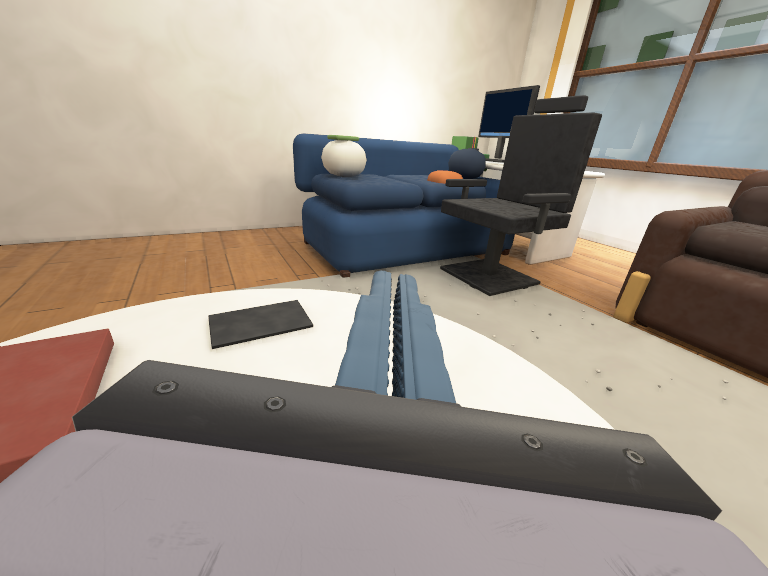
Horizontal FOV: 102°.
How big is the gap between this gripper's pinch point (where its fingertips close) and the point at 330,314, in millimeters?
557

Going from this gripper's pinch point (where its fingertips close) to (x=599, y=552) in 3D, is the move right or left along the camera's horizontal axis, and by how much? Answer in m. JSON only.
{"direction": "right", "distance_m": 0.029}

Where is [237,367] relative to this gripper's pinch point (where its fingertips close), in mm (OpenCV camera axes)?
(-267, 141, 348)

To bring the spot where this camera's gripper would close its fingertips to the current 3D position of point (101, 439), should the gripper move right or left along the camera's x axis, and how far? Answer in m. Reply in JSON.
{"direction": "left", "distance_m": 0.055}

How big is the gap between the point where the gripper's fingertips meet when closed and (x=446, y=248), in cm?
227.7

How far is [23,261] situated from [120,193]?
76.7 cm

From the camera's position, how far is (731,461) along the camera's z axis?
0.964 m

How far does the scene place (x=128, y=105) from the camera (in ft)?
7.524

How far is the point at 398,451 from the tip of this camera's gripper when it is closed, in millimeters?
149

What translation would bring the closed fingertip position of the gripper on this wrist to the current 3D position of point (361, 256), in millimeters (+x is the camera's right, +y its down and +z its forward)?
(-155, -210, 1858)

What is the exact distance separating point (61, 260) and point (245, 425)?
2.952 m

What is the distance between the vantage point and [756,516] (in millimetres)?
816

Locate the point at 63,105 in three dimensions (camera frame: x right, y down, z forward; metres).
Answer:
(-2.201, -1.253, 2.139)

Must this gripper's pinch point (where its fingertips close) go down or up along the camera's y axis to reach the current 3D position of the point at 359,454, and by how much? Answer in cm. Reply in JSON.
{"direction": "down", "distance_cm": 3.1}

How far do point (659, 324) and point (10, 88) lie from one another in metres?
4.158

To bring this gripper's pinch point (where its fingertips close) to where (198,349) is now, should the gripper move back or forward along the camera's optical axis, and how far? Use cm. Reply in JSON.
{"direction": "forward", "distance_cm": 38.7}

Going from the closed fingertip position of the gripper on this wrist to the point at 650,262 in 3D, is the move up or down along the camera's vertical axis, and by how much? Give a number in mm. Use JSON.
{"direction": "up", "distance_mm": 136}

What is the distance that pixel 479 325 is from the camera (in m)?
1.615

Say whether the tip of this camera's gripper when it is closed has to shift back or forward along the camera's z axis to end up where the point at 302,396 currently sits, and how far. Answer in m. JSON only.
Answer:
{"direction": "back", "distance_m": 0.136}

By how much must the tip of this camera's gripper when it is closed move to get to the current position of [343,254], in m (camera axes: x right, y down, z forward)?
(-0.269, -0.219, 1.816)
